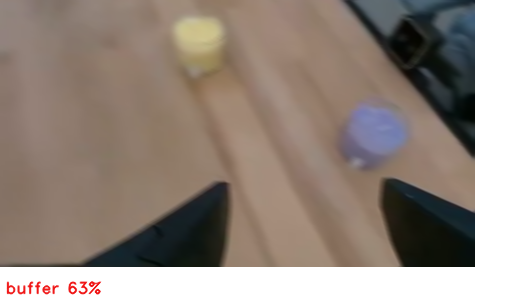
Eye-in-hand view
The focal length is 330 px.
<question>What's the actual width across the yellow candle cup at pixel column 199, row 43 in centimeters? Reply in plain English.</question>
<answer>4.5 cm wide.</answer>
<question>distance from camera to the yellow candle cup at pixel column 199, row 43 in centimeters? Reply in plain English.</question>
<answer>30.0 cm, roughly.</answer>
